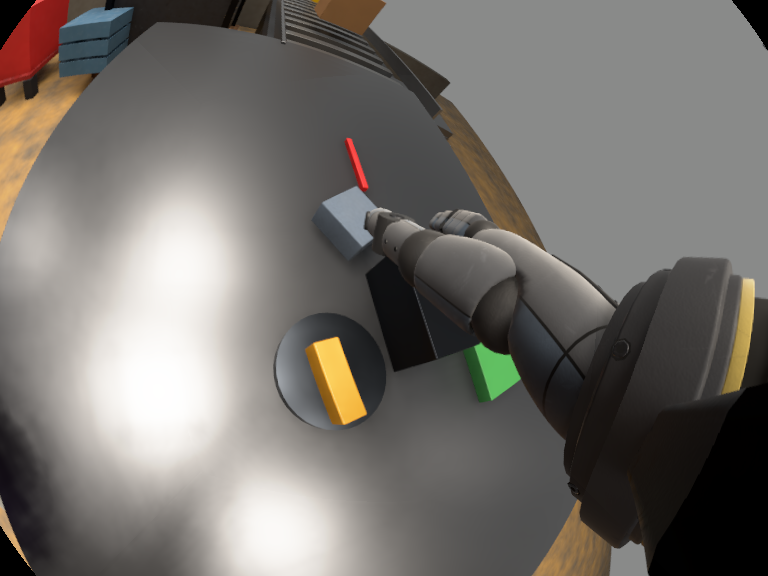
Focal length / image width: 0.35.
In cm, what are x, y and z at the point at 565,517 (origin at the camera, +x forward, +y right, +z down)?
(41.7, 47.9, 60.5)

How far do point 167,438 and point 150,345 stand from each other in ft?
0.29

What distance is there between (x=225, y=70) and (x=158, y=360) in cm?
59.5

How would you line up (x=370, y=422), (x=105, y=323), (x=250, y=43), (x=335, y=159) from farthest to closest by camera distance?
(x=250, y=43)
(x=335, y=159)
(x=370, y=422)
(x=105, y=323)

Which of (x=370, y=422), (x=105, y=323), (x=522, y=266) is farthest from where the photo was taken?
(x=370, y=422)

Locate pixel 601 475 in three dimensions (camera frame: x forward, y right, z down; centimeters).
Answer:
(2.5, 3.4, 2.9)

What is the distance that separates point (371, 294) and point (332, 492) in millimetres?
252

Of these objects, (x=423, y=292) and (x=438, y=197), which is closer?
(x=423, y=292)

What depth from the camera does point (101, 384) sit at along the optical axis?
0.458 ft

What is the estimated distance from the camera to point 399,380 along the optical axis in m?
0.34

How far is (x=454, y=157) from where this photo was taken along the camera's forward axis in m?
0.81

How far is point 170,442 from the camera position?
16.3cm

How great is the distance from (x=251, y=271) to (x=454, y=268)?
26.7cm

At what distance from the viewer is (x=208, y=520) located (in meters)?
0.14

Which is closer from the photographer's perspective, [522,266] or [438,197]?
[522,266]

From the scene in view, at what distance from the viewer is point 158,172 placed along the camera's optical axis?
0.806ft

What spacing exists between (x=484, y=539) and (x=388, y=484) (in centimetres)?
23.8

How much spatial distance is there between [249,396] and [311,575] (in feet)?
0.70

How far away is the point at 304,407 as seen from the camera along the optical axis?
0.24 metres

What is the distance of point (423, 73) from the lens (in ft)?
12.15

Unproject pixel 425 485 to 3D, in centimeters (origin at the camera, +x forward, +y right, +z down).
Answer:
(28.6, 5.4, 25.6)

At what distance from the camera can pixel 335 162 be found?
1.466 feet

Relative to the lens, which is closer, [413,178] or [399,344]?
[399,344]
